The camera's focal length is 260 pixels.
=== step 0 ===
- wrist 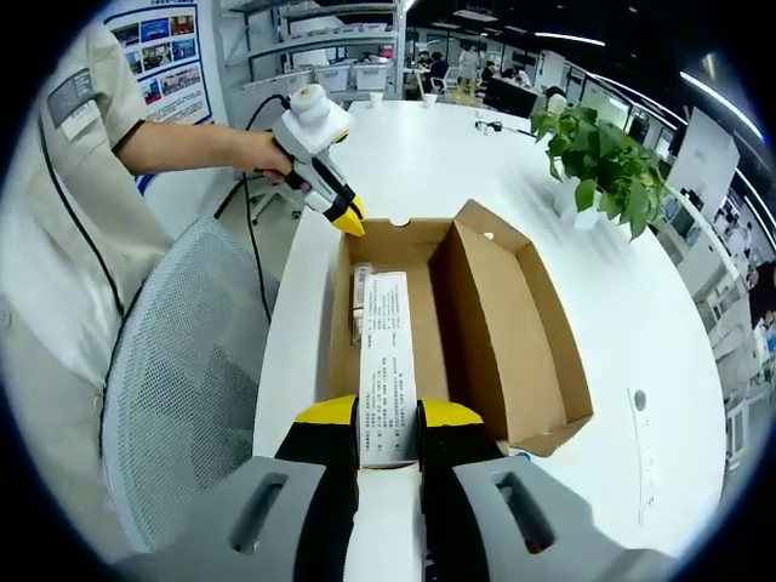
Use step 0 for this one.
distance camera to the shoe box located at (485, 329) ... 24.5 cm
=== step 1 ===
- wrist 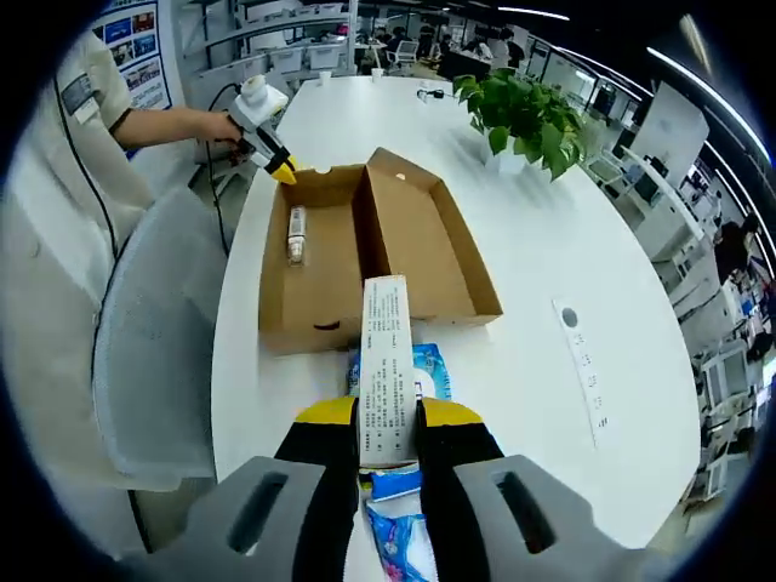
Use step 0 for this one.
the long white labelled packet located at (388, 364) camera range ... 12.1 cm
